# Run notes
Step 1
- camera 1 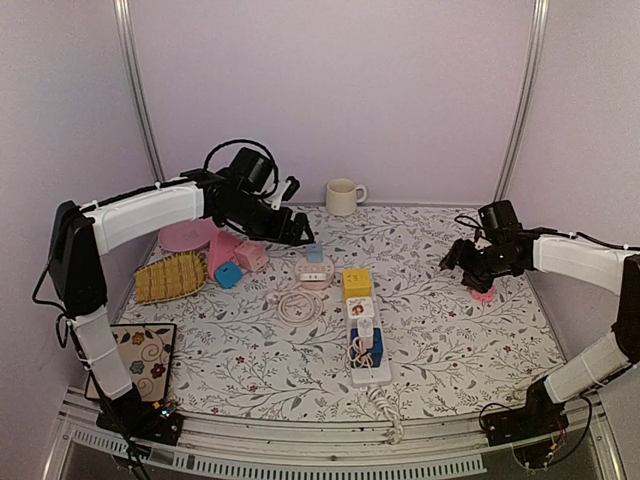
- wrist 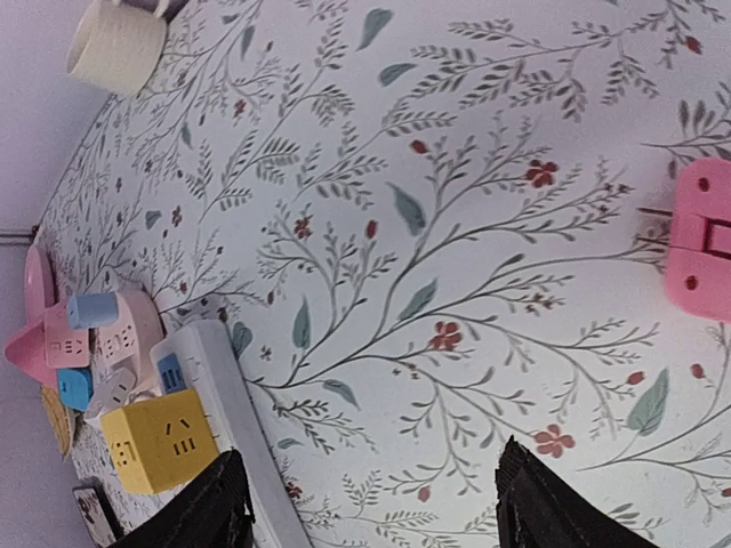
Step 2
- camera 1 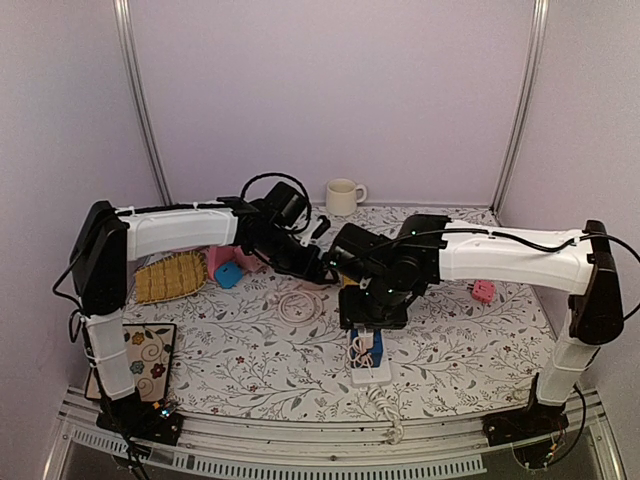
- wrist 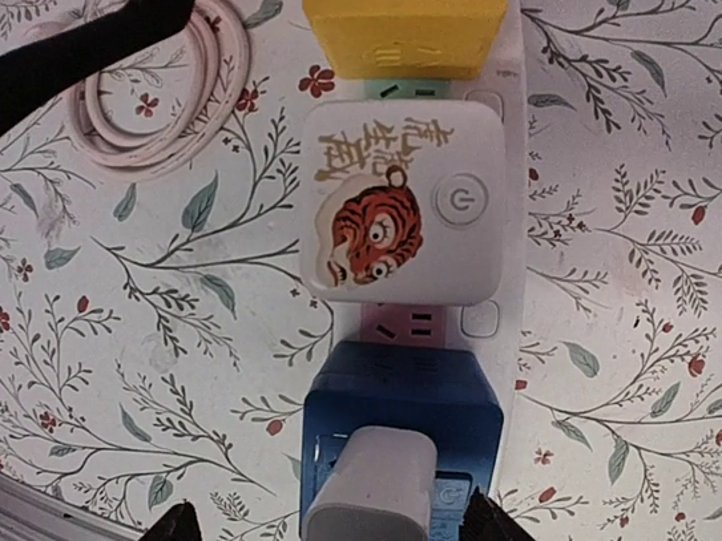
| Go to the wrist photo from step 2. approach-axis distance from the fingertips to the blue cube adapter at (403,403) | 3.8cm |
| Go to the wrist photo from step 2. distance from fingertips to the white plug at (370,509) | 1.4cm |
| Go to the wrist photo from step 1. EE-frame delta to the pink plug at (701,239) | 13.2cm right / 5.0cm up / 4.7cm forward |
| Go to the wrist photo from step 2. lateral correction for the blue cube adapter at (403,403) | 2.1cm right |
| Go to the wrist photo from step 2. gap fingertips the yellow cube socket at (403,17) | 13.2cm |
